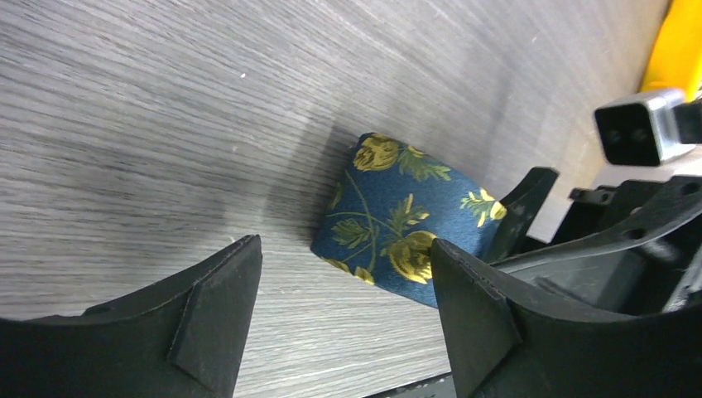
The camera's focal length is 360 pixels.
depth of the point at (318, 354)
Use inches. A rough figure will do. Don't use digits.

Nine inches

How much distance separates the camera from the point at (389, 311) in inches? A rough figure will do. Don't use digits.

Ten inches

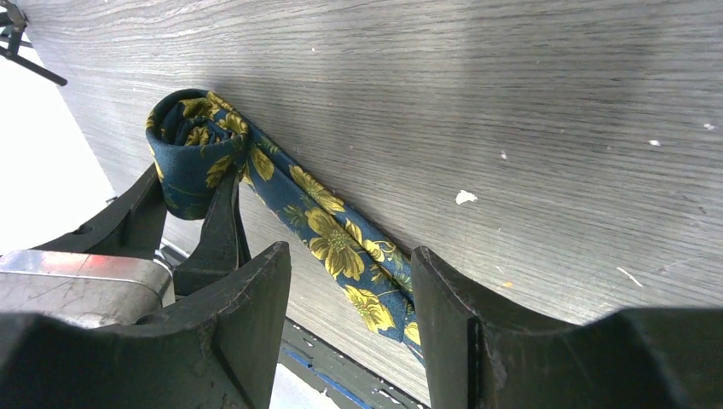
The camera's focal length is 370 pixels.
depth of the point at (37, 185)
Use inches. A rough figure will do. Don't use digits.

Twenty-two inches

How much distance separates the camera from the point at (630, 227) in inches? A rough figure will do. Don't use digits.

Five inches

